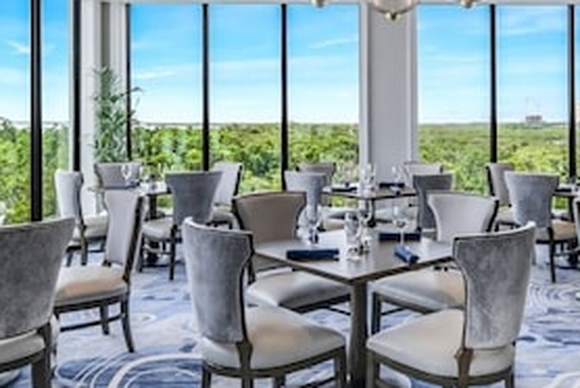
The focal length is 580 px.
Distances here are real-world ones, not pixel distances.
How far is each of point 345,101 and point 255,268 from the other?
3760 millimetres

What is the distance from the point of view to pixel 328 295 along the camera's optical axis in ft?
11.9

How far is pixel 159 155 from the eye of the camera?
8.50m

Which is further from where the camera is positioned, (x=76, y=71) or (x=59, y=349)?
(x=76, y=71)

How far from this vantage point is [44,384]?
308cm

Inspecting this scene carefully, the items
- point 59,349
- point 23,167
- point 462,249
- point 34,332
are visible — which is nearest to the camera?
point 462,249

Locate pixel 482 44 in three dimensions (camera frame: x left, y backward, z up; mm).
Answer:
(-2689, -7616, 2068)

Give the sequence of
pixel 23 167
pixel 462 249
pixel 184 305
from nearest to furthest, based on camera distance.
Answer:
pixel 462 249 → pixel 184 305 → pixel 23 167

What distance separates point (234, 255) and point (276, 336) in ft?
1.58

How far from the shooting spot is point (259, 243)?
12.3ft

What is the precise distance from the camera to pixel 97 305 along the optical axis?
12.5 feet

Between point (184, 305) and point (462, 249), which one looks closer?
point (462, 249)

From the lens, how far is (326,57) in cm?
793

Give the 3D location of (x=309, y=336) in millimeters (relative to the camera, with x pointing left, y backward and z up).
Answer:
(-116, -2849, -666)

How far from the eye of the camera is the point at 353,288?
2916 millimetres

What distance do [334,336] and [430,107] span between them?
5.50 m

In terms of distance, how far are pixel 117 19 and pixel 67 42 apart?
29.2 inches

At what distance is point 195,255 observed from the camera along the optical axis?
2.79 meters

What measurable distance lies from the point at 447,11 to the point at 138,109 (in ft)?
14.6

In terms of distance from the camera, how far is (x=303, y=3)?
782 cm

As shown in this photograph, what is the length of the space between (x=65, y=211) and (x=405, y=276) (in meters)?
3.52

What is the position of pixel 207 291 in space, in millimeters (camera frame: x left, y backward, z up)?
(346, -2758, -424)
